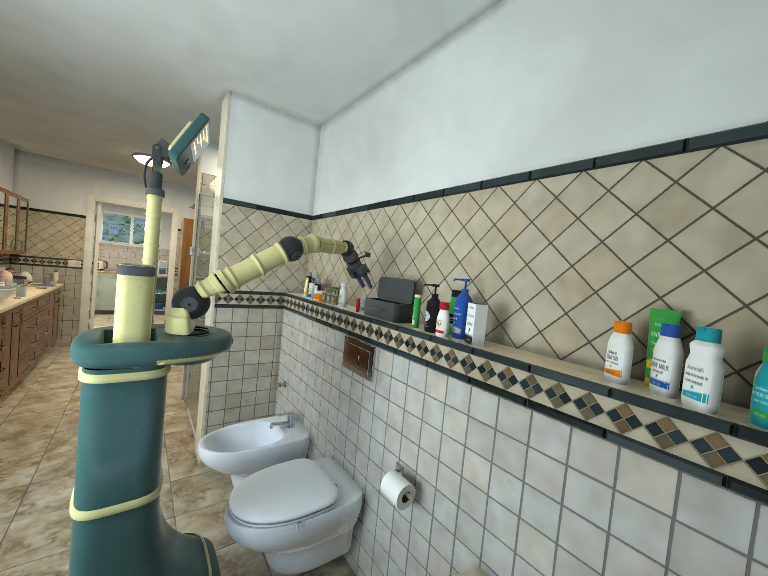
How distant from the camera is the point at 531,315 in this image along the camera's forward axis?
106.8 cm

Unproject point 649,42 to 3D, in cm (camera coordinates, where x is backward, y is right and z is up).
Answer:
(-85.7, 70.6, 65.3)

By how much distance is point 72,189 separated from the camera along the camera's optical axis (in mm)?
4302

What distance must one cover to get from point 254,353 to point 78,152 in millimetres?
3730

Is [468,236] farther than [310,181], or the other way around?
[310,181]

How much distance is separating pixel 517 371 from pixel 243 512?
45.58 inches

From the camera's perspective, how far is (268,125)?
7.392 feet

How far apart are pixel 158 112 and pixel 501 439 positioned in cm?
320.2

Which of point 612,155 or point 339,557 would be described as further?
point 339,557

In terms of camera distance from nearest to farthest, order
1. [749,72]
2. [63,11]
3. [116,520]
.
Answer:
[749,72], [116,520], [63,11]

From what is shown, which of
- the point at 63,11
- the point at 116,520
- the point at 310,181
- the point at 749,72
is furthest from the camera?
the point at 310,181

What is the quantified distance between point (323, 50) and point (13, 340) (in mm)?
3511

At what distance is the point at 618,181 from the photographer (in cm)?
89.4

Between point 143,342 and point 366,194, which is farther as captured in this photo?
point 366,194

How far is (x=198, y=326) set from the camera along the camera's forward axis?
46.20 inches

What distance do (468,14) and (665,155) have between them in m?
0.997

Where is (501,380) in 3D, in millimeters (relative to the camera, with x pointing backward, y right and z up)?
(-964, 351, -276)

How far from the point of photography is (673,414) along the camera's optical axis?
64.9 cm

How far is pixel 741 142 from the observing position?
711mm

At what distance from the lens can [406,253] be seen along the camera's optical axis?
159.0 cm

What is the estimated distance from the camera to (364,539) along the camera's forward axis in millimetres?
1463

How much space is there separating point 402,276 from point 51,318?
4.830 metres

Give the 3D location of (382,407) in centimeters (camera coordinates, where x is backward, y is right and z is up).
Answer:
(-141.2, -0.7, -52.4)
